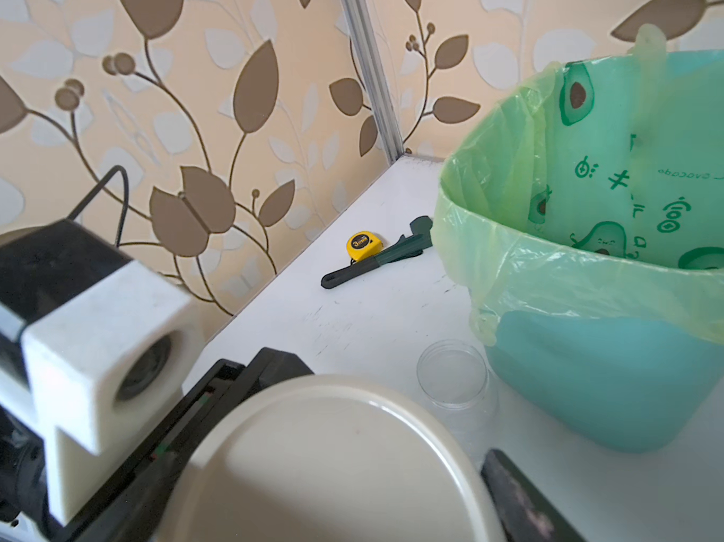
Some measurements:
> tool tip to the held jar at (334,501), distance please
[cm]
The gap between the jaw tips and the held jar at (334,501) is about 0.7 centimeters.
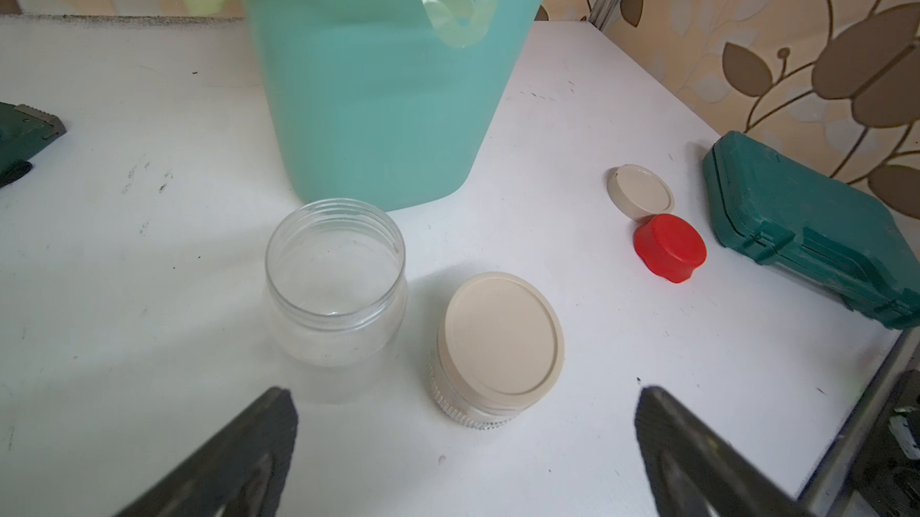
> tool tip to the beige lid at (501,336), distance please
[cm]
The gap between the jaw tips and the beige lid at (501,336) is about 12.6 centimeters.
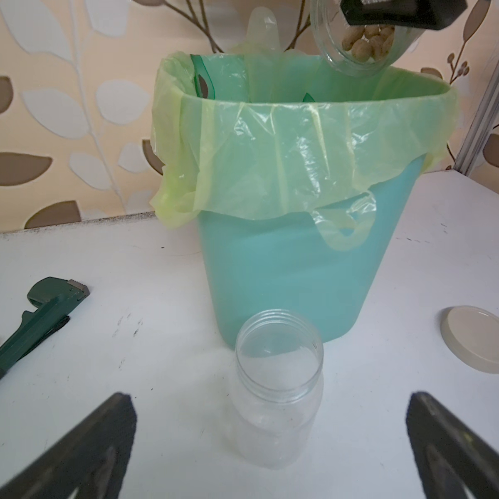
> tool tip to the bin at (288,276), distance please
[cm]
The gap between the jaw tips and the bin at (288,276) is about 14.5 centimeters.
